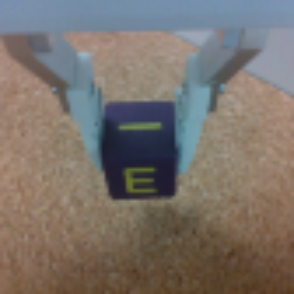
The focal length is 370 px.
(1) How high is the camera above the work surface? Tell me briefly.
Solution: The camera is 22.8 cm above the work surface.
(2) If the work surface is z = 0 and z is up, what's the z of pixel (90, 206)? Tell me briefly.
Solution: Measured up from the work surface, pixel (90, 206) is at 0.0 cm.
